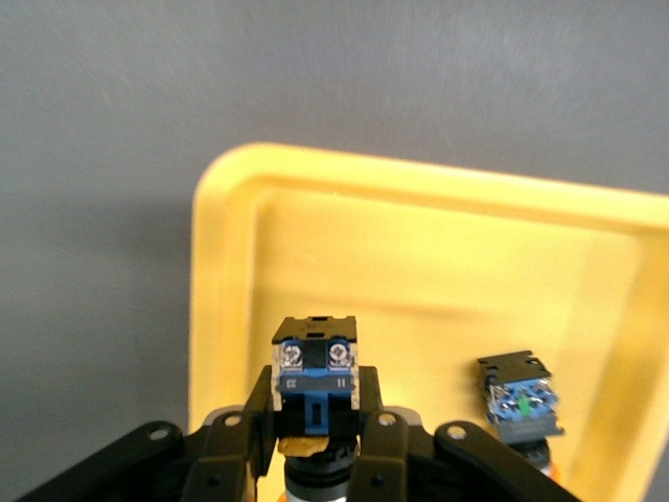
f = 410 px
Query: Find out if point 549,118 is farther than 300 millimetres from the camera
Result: no
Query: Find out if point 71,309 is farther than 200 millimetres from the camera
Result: yes
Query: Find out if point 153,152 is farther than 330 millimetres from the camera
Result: no
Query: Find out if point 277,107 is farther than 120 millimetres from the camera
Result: yes
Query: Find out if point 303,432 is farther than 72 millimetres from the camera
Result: yes
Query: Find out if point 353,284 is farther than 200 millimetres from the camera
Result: yes
